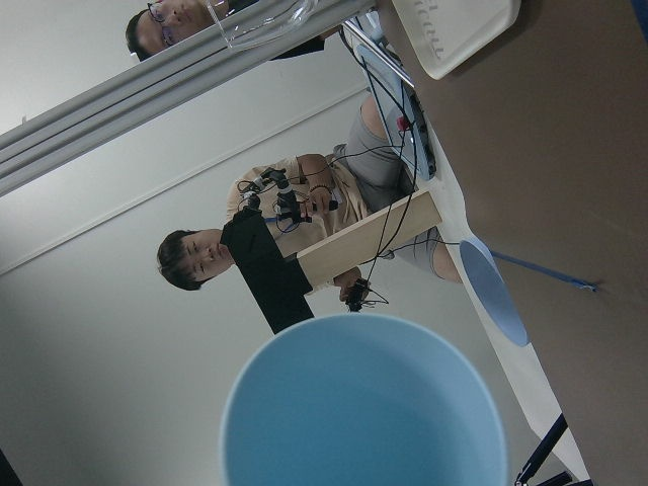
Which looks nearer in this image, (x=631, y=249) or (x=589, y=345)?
(x=631, y=249)

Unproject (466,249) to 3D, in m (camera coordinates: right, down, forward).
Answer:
(0.251, 0.007, 0.834)

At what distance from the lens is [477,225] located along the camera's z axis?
64.9 cm

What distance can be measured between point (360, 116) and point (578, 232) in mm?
1051

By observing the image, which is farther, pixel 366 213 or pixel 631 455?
pixel 366 213

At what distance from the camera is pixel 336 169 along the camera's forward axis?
168.0 centimetres

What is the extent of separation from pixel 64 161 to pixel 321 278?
76.8 cm

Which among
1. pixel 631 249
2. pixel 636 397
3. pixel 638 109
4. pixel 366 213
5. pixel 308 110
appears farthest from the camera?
pixel 308 110

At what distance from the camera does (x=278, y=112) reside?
2503 millimetres

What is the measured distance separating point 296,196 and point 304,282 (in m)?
0.339

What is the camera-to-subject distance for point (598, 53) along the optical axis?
0.285m

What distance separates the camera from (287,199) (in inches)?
53.47

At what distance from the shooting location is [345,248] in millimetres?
1261

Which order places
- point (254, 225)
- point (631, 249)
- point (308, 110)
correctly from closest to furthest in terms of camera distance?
point (631, 249) → point (254, 225) → point (308, 110)

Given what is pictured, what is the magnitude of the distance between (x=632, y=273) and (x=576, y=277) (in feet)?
0.295

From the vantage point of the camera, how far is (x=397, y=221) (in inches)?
49.19

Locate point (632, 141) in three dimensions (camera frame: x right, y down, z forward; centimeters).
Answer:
(19.3, -6.6, 29.4)

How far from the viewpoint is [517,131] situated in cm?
42.4

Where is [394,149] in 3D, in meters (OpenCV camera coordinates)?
(0.183, -0.252, 1.232)

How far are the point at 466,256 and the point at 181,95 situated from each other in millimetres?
547

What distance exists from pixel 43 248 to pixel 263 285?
1839mm

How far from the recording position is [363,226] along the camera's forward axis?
1252mm

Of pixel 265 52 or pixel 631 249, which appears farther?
pixel 265 52
